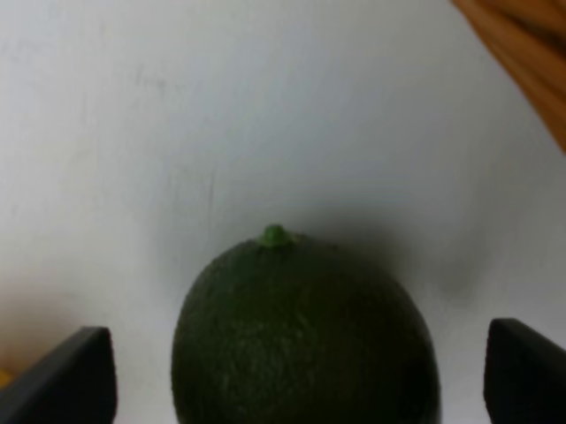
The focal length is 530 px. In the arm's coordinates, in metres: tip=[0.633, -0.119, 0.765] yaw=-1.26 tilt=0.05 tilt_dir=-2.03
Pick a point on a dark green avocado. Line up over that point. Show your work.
Dark green avocado: at (305, 339)
Where the gripper would land: (294, 283)
Gap right in the picture ≈ -0.002 m
Gap up in the picture ≈ 0.017 m, after correcting for the viewing angle (in raw pixels, the point is below the landing spot)
Picture right, in the arm's axes = (cos(yaw), sin(yaw)) = (cos(-1.26), sin(-1.26)) = (0.306, -0.952)
Picture up, in the arm's axes = (-sin(yaw), cos(yaw)) = (0.952, 0.306)
Move = gap right × picture right + gap up × picture up = -0.002 × (0.306, -0.952) + 0.017 × (0.952, 0.306) = (0.016, 0.007) m
New position = tip + move = (0.633, -0.119) + (0.016, 0.007) = (0.649, -0.112) m
Distance to move = √(0.016² + 0.007²) = 0.017 m
Lined up before moving (within 0.02 m)? 0.017 < 0.02, so yes
